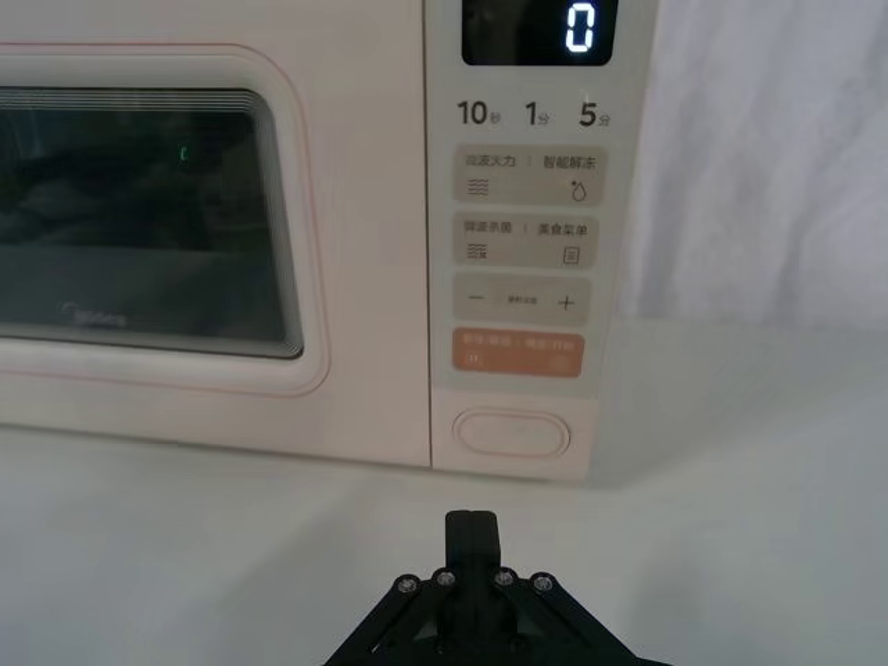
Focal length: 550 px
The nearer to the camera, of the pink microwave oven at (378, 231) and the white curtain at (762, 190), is the pink microwave oven.
